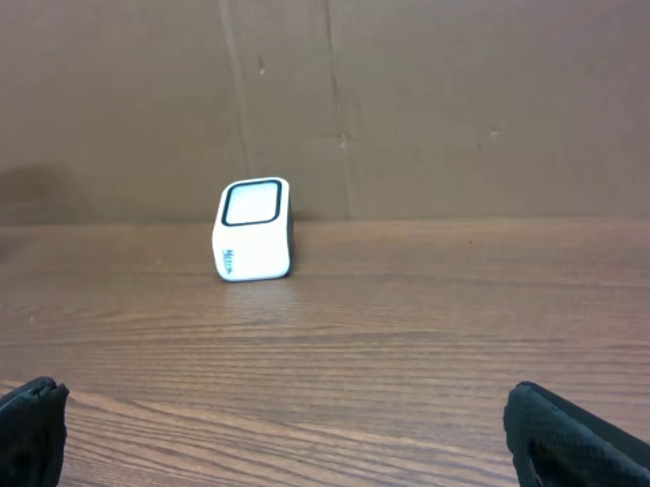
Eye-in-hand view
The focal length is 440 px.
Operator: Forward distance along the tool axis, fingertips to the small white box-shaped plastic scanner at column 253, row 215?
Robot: About 42.2 cm along the axis.
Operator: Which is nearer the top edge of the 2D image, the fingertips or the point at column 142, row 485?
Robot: The fingertips are nearer the top of the 2D image than the point at column 142, row 485.
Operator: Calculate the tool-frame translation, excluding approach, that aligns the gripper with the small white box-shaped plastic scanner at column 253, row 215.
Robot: You'd move 5.5 cm left and 12.0 cm down.
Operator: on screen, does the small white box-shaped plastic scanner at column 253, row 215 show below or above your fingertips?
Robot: In the 2D image, the small white box-shaped plastic scanner at column 253, row 215 is above the fingertips.
